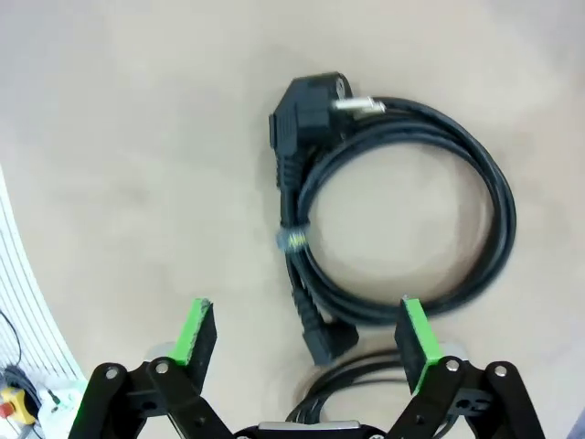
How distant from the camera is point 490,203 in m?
0.185

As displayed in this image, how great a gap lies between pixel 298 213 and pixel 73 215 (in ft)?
0.561

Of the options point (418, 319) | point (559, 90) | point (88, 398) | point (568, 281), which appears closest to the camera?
point (88, 398)

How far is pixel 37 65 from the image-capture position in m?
0.173

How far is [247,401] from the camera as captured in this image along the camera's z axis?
0.838 feet

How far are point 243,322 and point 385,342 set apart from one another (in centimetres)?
10.3

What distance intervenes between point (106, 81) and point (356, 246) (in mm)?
194

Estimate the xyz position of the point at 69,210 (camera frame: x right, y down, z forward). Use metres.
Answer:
(-0.169, -0.012, 0.210)

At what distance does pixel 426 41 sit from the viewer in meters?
0.157

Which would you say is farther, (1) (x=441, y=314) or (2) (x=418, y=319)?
(1) (x=441, y=314)

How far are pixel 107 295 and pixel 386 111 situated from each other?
0.239m

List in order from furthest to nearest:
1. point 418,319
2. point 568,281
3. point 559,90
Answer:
1. point 568,281
2. point 559,90
3. point 418,319

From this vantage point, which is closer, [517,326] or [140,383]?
[140,383]

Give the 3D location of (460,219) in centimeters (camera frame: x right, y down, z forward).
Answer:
(10.4, -0.5, 19.0)

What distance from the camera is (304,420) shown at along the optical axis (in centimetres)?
23.7

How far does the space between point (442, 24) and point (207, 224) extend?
188 mm

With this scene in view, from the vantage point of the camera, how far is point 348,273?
208 mm

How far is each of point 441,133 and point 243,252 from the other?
139 millimetres

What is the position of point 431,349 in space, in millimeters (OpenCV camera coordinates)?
(46, 41, 99)

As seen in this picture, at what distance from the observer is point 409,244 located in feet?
0.650

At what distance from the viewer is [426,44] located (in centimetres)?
15.7

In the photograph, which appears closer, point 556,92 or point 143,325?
point 556,92

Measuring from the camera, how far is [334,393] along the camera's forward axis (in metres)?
0.245
